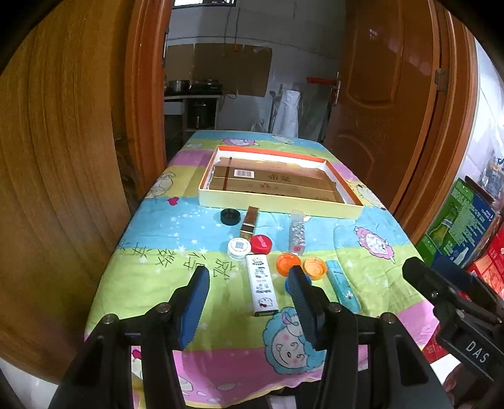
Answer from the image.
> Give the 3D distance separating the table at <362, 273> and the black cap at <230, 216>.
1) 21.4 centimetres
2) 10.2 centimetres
1
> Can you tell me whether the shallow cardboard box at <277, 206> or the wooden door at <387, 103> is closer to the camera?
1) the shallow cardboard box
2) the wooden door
1
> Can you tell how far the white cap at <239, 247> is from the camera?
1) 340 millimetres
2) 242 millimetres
2
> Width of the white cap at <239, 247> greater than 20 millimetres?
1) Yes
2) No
1
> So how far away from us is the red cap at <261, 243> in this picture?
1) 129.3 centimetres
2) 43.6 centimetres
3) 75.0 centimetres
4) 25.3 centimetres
4
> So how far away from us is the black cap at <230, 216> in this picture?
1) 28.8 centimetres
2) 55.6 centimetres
1
